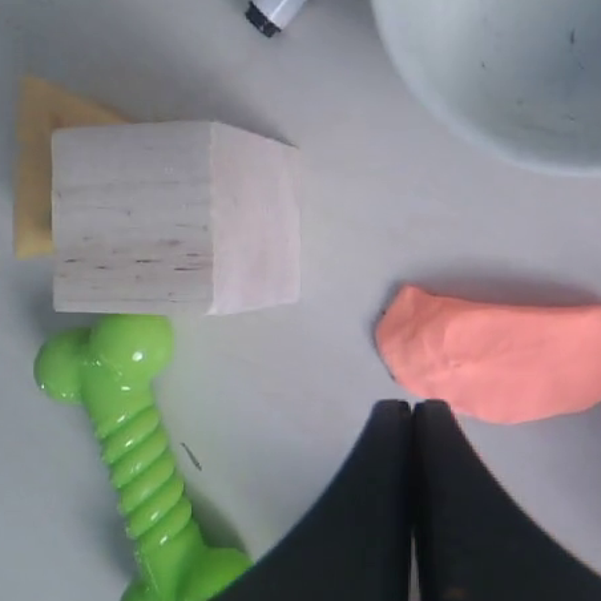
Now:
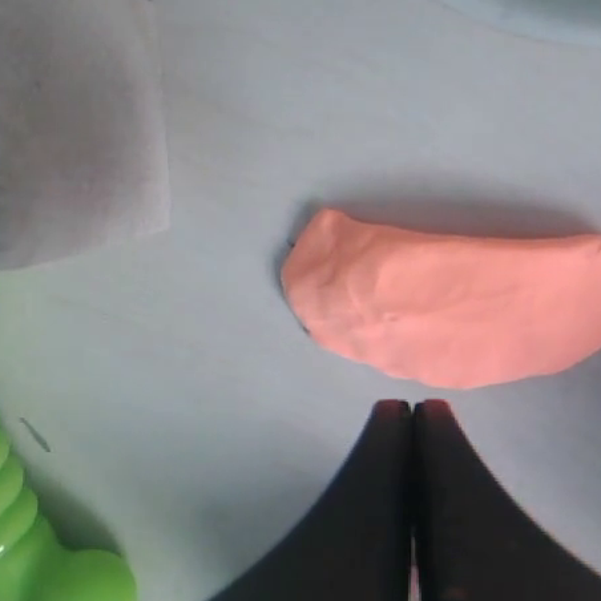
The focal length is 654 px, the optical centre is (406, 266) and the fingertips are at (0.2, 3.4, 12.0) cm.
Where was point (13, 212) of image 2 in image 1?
[218, 279]
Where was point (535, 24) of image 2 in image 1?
[538, 162]
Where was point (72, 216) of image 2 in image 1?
[245, 285]
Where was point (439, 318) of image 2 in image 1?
[489, 365]
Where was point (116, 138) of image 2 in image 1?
[270, 237]
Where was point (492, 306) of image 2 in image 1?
[528, 356]
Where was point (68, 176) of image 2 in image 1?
[244, 259]
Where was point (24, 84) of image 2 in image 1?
[228, 201]
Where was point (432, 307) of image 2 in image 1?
[484, 357]
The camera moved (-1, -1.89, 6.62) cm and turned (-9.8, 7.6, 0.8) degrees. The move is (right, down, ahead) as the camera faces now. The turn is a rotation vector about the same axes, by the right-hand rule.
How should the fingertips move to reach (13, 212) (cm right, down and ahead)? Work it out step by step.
Same point in image 1: (218, 279)
Lens distortion: small
With the camera's turn undone = (218, 279) rotated by (9.8, -7.6, -0.8) degrees = (116, 167)
Disparity in x = 116 - 13 = 103 px
Pixels from centre = 116 - 406 = -290 px
Depth = (focal length * move right - pixels from centre * move ahead) / disparity = (654 * (-1) - (-290) * 6.62) / 103 = (-654 - (-1919.8)) / 103 = 1265.8 / 103 = 12.3 cm
Right of the camera = (x - centre x) * depth / focal length = (13 - 406) * 12.3 / 654 = -7.4 cm
Down from the camera = (y - centre y) * depth / focal length = (212 - 266) * 12.3 / 654 = -1.0 cm
From the fingertips = (right, down, depth) - fingertips = (-7.4, -1.0, 12.3) - (0.2, 3.4, 12.0) = (-7.6, -4.4, 0.3) cm
Is that point where the fingertips would close? no
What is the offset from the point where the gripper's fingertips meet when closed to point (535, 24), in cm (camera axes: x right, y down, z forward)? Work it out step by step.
Same point in image 1: (538, 162)
Lens distortion: small
With the camera's turn undone = (538, 162) rotated by (9.8, -7.6, -0.8) degrees = (451, 44)
Disparity in x = 451 - 535 = -84 px
Pixels from centre = 451 - 406 = 45 px
Depth = (focal length * move right - pixels from centre * move ahead) / disparity = (654 * (-1) - 45 * 6.62) / (-84) = (-654 - 297.9) / (-84) = -951.9 / (-84) = 11.3 cm
Right of the camera = (x - centre x) * depth / focal length = (535 - 406) * 11.3 / 654 = 2.2 cm
Down from the camera = (y - centre y) * depth / focal length = (24 - 266) * 11.3 / 654 = -4.2 cm
From the fingertips = (right, down, depth) - fingertips = (2.2, -4.2, 11.3) - (0.2, 3.4, 12.0) = (2.0, -7.6, -0.7) cm
Is that point where the fingertips would close? no
